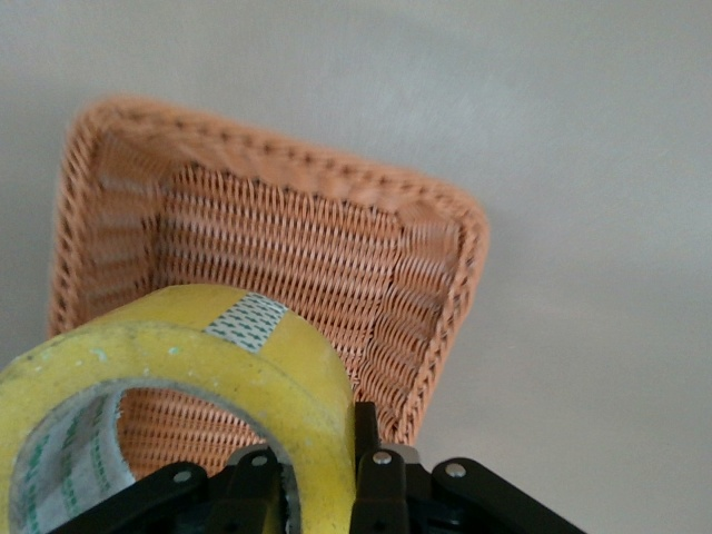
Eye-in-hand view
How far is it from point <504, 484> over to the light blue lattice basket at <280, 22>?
Not in frame
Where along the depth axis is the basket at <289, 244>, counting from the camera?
30.8 cm
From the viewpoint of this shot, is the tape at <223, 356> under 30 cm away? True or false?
True
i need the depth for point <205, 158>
27.7 cm
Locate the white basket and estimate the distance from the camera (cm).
Not in this picture
